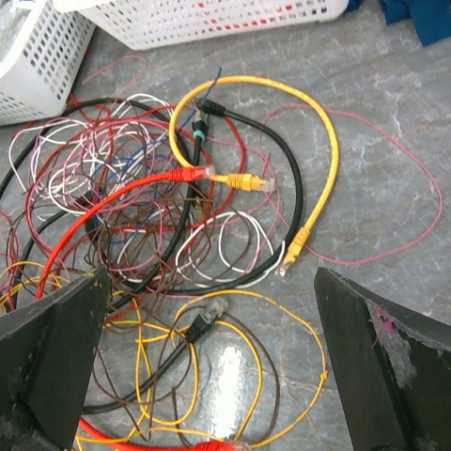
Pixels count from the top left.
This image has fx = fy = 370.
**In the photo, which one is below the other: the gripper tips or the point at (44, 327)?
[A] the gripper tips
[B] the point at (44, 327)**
B

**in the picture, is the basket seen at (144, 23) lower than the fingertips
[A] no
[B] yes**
A

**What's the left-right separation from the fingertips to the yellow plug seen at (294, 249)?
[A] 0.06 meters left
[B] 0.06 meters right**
B

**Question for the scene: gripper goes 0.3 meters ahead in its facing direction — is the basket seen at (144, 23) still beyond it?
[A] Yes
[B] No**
A

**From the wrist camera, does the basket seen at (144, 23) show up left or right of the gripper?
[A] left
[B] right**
A

